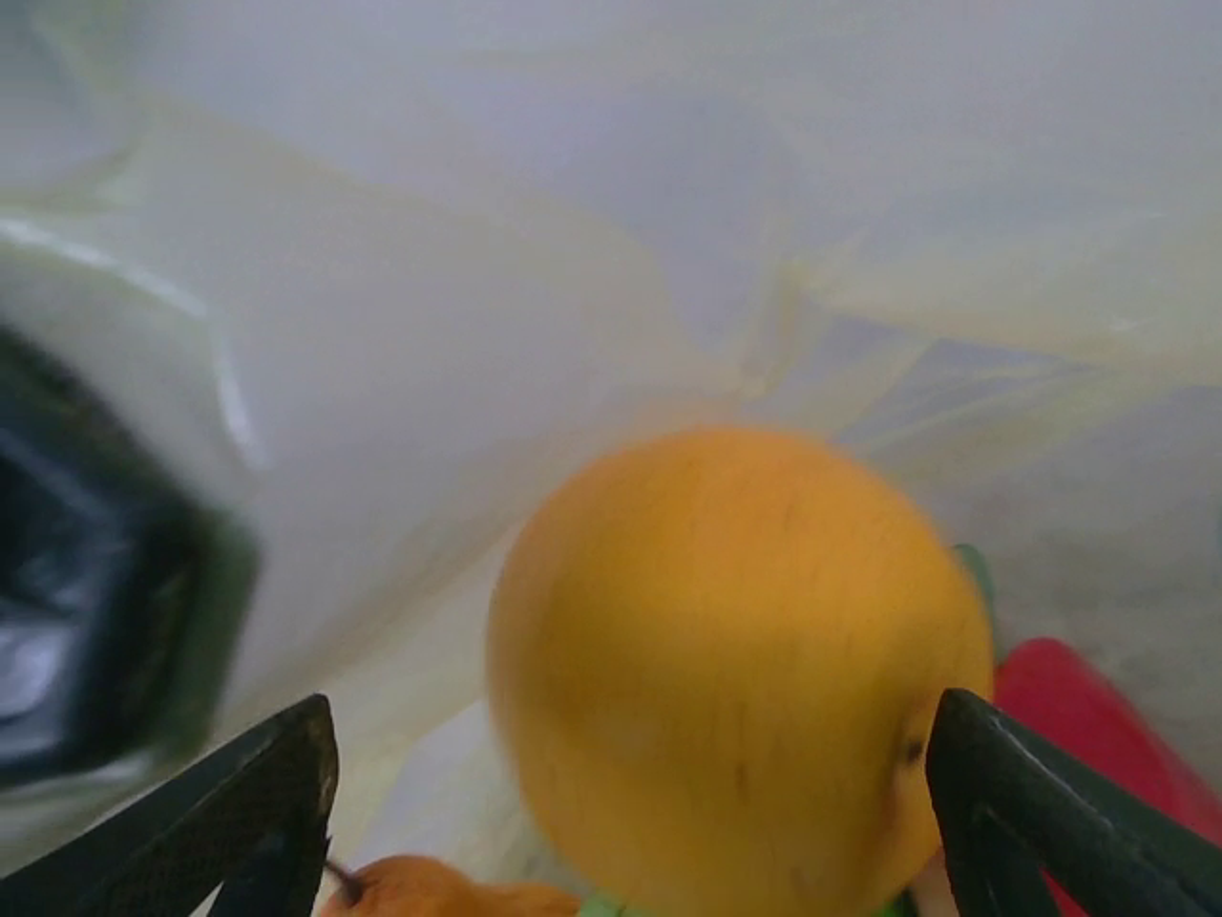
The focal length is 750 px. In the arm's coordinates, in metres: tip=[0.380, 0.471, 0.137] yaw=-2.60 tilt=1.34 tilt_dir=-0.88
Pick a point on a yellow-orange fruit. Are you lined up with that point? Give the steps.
Yellow-orange fruit: at (734, 669)
Where the gripper would land if lowered straight down: (701, 785)
Error right in the image ≈ 0.010 m
Error up in the image ≈ 0.011 m
Image right, in the arm's axes = (cos(yaw), sin(yaw)) = (cos(-2.60), sin(-2.60)) = (-0.857, -0.516)
Image up, in the arm's axes = (-sin(yaw), cos(yaw)) = (0.516, -0.857)
Move = error right × image right + error up × image up = 0.010 × (-0.857, -0.516) + 0.011 × (0.516, -0.857) = (-0.003, -0.015) m
Goal = tip + move = (0.380, 0.471) + (-0.003, -0.015) = (0.377, 0.456) m
Length of the move = √((-0.003)² + (-0.015)²) = 0.015 m
Lined up (within 0.02 m)? 0.015 < 0.02, so yes
